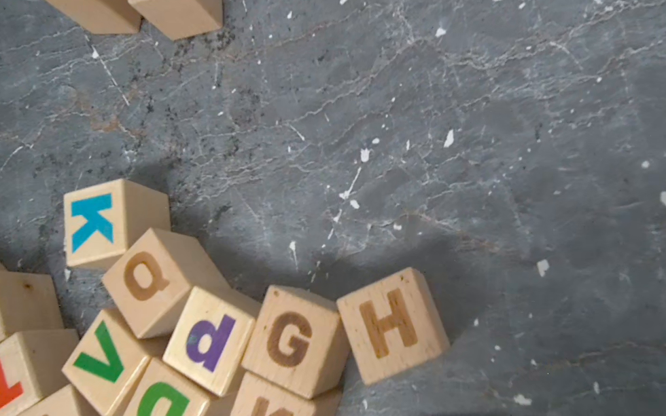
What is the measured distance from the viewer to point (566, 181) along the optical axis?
0.556 feet

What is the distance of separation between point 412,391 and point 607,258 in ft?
0.29

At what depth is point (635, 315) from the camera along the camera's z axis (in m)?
0.15

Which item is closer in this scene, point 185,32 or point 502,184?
point 502,184

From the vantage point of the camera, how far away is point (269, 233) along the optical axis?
0.21m

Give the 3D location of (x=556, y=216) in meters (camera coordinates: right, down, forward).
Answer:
(0.088, 0.003, 0.168)

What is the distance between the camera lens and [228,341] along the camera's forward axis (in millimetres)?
173

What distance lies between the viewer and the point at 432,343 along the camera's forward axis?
0.15 meters

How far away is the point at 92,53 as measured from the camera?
26.5 centimetres

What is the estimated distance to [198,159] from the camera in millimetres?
230

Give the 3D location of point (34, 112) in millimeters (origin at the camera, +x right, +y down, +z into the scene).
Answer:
(-153, -45, 271)

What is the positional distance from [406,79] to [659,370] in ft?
0.48

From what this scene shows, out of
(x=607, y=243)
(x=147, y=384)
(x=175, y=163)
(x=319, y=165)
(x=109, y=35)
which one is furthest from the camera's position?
(x=109, y=35)

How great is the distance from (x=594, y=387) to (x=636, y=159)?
82 millimetres

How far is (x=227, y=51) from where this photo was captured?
23.6cm

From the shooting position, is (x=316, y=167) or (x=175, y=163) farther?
(x=175, y=163)

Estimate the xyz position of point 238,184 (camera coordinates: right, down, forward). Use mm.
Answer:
(-41, -9, 220)

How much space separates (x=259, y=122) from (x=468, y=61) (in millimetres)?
98

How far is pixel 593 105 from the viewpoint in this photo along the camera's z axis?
17.2cm

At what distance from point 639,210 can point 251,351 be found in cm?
15.2

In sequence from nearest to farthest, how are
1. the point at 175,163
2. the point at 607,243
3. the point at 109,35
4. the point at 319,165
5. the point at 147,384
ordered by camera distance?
1. the point at 607,243
2. the point at 147,384
3. the point at 319,165
4. the point at 175,163
5. the point at 109,35

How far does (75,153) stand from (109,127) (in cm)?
2.3
